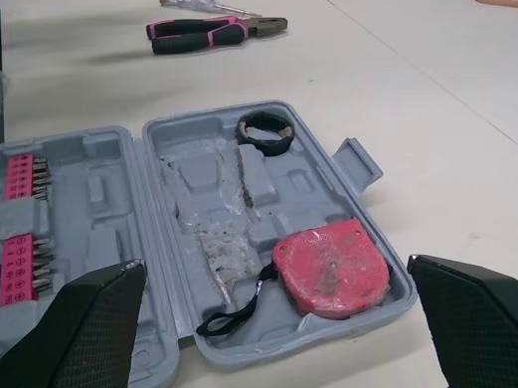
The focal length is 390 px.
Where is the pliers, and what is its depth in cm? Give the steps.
Pixel: (173, 37)
Endpoints: (150, 38), (286, 26)
Size in pixels = sqrt((286 - 150)^2 + (38 - 26)^2) = 137 px
Real size ≈ 15.6 cm
Distance = focal length * real size / size in pixels = 390 * 15.6 / 137 = 44.4 cm
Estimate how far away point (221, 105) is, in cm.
35.0
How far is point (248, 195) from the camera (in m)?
0.263
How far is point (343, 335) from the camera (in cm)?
21.3
